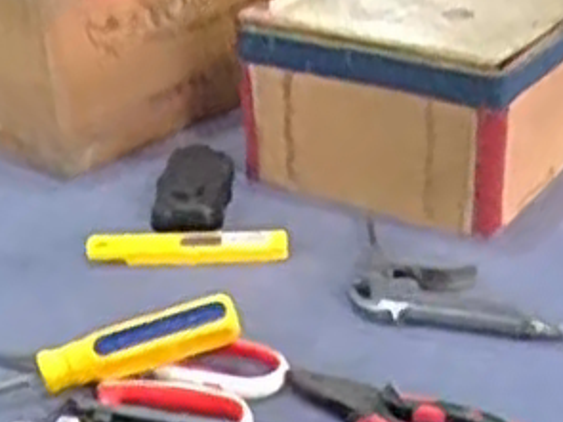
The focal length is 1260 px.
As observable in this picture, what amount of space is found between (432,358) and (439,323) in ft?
0.085

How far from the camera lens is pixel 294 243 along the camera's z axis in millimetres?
869

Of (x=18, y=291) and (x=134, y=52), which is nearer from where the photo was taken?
(x=18, y=291)

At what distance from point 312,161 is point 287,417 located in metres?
0.287

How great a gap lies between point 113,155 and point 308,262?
8.91 inches

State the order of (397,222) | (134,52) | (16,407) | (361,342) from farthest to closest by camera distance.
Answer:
(134,52)
(397,222)
(361,342)
(16,407)

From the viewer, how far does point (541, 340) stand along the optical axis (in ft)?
2.444

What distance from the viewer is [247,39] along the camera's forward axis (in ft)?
3.041

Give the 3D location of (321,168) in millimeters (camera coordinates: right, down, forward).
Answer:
(30, -31, 936)

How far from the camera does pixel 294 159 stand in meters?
0.945

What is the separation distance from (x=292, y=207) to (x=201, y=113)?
0.647ft

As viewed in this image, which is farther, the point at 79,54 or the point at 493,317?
the point at 79,54

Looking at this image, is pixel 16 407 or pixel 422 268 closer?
pixel 16 407

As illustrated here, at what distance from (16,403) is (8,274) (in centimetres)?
18.3

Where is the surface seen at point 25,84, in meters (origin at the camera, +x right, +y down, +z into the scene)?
(-0.191, -0.094, 0.963)

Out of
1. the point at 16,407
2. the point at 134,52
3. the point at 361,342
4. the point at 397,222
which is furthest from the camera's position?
the point at 134,52

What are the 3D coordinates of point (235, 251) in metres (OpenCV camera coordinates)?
(-0.030, 0.027, 0.845)

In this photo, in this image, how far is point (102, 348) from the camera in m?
0.705

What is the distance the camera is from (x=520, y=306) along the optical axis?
2.550ft

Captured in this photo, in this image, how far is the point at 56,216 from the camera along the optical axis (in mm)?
946

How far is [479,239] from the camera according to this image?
33.40 inches

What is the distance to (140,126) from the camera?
101.4 cm

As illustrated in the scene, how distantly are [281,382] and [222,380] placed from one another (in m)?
0.034
